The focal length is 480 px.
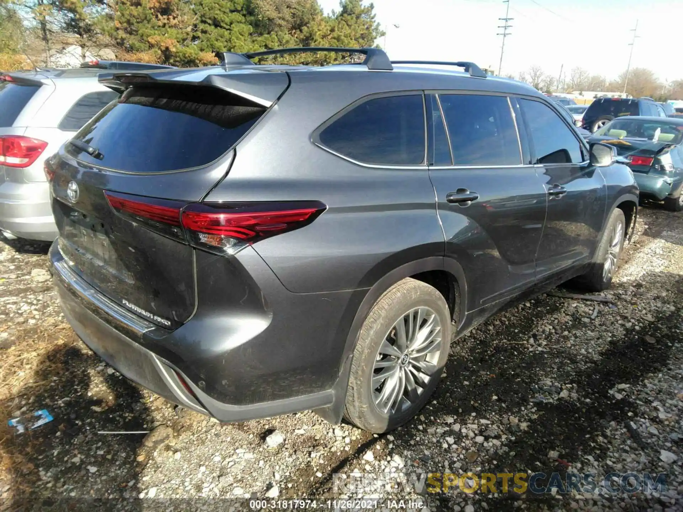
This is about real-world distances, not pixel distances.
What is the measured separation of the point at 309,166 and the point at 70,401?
1987 millimetres

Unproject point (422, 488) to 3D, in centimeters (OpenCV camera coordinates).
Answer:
(38, 110, 226)

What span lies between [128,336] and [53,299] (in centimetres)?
234

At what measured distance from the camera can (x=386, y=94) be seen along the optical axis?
2393 millimetres

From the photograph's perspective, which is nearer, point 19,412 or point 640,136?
point 19,412

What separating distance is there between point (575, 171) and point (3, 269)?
201 inches

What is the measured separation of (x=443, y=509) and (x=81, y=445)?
5.90 feet

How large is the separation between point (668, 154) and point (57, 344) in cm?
914

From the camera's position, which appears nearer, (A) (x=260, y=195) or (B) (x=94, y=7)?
(A) (x=260, y=195)

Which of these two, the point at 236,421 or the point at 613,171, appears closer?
the point at 236,421

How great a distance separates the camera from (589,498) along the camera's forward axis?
2234 millimetres

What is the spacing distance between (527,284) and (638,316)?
155cm

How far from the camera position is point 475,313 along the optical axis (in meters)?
2.91

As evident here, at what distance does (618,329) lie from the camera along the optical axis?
3889 millimetres

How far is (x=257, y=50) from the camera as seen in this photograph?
82.8ft

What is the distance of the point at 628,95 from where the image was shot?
48000mm

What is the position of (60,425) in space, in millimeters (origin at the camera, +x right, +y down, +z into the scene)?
(-1495, 900, 2531)

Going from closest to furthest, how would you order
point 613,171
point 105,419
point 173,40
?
point 105,419
point 613,171
point 173,40

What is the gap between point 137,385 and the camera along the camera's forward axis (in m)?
2.87

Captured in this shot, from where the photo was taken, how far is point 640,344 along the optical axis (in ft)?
12.0

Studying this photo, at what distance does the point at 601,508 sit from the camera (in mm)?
2188

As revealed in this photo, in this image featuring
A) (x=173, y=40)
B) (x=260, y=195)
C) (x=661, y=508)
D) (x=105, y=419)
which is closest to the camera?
(x=260, y=195)

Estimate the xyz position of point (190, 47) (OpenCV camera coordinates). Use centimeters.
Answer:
(-752, -1039, 2373)
